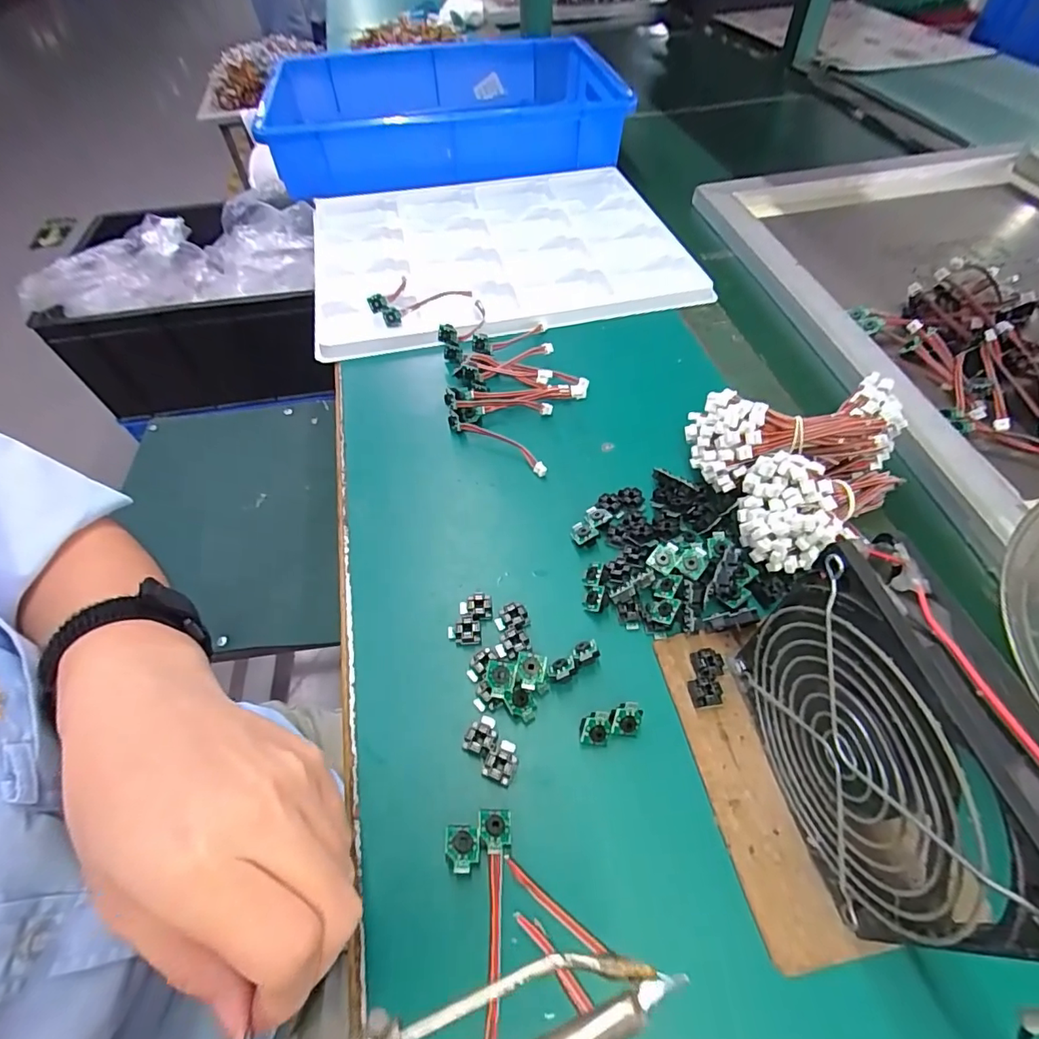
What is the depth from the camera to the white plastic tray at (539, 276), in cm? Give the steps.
Edge pixels: (315, 339), (710, 278)
Real size across the view ≈ 40.7 cm
Apparent size = √((710 - 315)² + (339 - 278)²) = 400 px
Focal length ≈ 520 px
Depth = focal length × real size / apparent size = 520 × 40.7 / 400 = 52.9 cm
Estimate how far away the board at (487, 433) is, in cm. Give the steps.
Edge pixels: (448, 416), (547, 470)
Real size across the view ≈ 8.1 cm
Apparent size = √((547 - 448)² + (470 - 416)²) = 113 px
Depth = focal length × real size / apparent size = 520 × 8.1 / 113 = 37.3 cm
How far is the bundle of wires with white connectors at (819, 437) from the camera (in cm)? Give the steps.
Edge pixels: (688, 446), (903, 416)
Real size across the view ≈ 14.2 cm
Apparent size = √((903 - 688)² + (446 - 416)²) = 217 px
Depth = focal length × real size / apparent size = 520 × 14.2 / 217 = 34.0 cm
